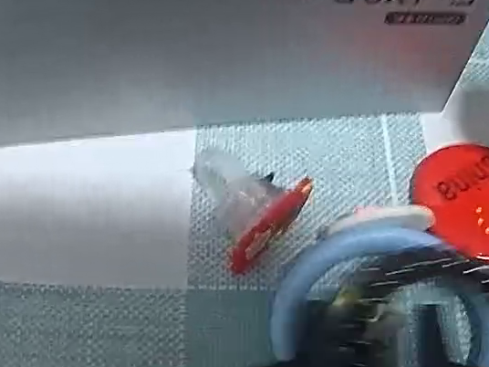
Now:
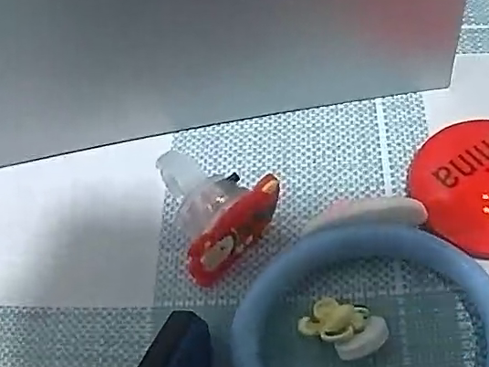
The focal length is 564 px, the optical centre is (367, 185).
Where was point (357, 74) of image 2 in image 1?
[372, 94]
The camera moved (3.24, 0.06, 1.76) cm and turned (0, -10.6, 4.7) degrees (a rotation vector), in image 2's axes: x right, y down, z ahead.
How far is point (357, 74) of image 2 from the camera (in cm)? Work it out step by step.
In image 1: (372, 94)
Lens distortion: small
Corrected for the turn = (372, 94) rotated by (0, 10.6, -4.7) degrees = (470, 88)
Parallax in x = 470 − 357 = 113 px
Pixels from centre = 470 − 367 = 103 px
Depth = (focal length × move right − pixels from centre × move ahead) ÷ parallax = (564 × 3.24 − 103 × 1.76) ÷ 113 = (1827.36 − 181.28) ÷ 113 = 1646.08 ÷ 113 = 14.6 cm
